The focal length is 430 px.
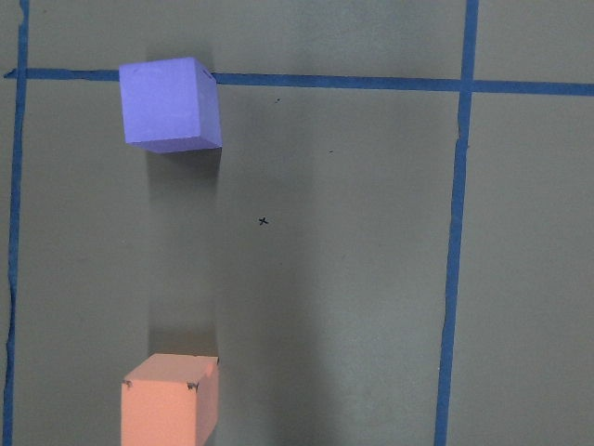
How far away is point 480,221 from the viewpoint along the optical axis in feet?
1.190

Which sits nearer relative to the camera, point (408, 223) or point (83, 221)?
point (408, 223)

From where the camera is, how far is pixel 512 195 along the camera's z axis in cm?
36.0

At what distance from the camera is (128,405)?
32.7 centimetres

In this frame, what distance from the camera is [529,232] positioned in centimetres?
36.0

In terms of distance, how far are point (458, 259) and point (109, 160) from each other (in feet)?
1.055

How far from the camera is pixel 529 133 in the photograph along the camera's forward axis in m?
0.357

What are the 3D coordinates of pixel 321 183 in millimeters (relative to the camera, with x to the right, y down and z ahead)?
(20, -33, 374)

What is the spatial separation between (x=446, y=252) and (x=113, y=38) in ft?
1.151

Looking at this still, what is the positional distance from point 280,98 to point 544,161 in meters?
0.228

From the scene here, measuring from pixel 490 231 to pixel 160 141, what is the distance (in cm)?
28.0

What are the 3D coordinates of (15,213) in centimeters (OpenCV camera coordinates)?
(-26.5, -0.8, 40.1)

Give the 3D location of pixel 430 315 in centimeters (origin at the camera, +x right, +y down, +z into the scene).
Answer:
(11.3, 8.1, 36.9)

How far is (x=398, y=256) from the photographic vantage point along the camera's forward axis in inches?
14.56

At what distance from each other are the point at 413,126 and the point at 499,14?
115mm

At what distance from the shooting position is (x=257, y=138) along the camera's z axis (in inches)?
14.87

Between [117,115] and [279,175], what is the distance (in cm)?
15.8

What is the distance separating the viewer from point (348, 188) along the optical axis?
37.2cm

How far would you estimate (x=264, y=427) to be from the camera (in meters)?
0.386
